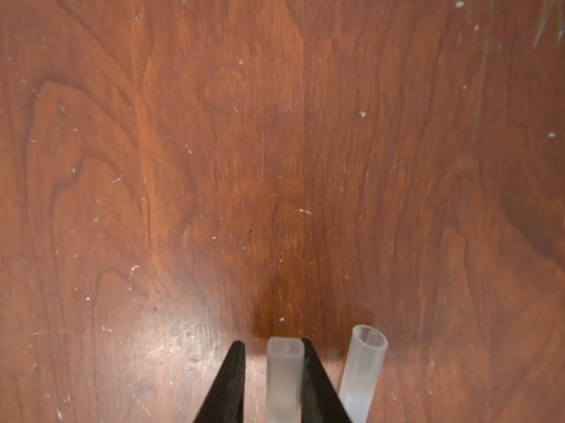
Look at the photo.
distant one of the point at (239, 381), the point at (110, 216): The point at (110, 216).
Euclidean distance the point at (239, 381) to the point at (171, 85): 10.0 centimeters.
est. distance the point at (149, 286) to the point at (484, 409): 14.8 centimeters.
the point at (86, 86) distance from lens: 9.6 centimeters.
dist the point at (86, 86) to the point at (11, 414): 14.1 centimeters.
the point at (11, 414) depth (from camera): 11.2 centimeters.
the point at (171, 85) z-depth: 9.6 centimeters.
